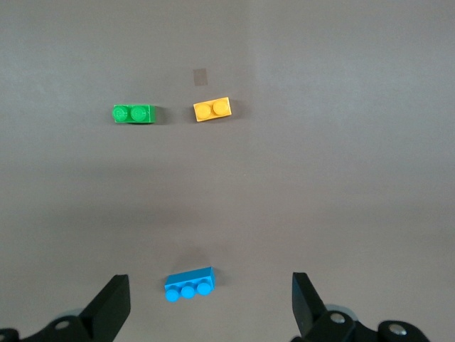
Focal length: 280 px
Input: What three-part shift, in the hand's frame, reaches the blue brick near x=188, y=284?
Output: Left by 7.1 cm, down by 18.5 cm, forward by 35.8 cm.
